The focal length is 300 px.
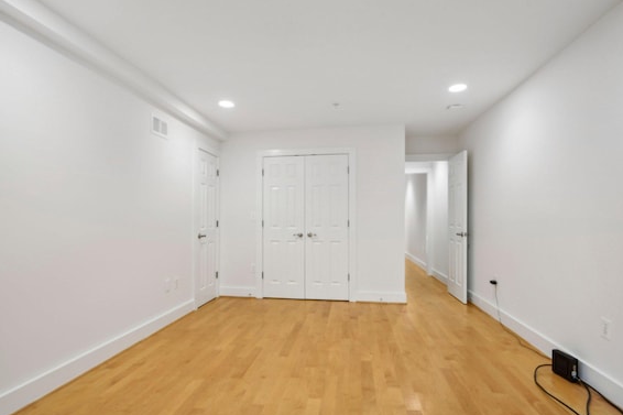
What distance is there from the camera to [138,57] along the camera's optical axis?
2.51 metres

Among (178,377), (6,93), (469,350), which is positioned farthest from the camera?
(469,350)

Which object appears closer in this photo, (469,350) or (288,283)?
(469,350)

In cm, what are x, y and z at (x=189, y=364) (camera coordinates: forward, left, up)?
(242, 101, -131)

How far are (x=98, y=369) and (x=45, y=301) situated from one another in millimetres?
755

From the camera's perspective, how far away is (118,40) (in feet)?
7.41

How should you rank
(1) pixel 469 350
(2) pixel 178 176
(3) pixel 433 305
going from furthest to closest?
(3) pixel 433 305, (2) pixel 178 176, (1) pixel 469 350

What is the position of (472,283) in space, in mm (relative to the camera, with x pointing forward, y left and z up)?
(4349, -2292, -1090)

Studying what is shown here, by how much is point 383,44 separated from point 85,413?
3.25m

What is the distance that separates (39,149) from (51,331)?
126cm

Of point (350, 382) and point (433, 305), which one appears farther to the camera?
point (433, 305)

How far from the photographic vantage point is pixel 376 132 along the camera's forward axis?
14.6 ft

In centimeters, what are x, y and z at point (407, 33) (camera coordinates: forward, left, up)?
(224, -69, 126)

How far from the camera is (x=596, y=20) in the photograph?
2.18 meters

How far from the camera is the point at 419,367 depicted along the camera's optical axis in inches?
96.5

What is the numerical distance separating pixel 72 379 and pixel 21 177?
149cm

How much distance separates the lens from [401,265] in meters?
4.32

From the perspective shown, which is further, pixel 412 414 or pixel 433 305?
pixel 433 305

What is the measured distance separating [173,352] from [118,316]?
588 mm

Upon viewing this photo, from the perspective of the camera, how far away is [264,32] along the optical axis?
7.19 feet

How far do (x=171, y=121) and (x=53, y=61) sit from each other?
141 cm

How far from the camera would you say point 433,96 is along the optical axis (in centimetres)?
341

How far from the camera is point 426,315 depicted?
380cm
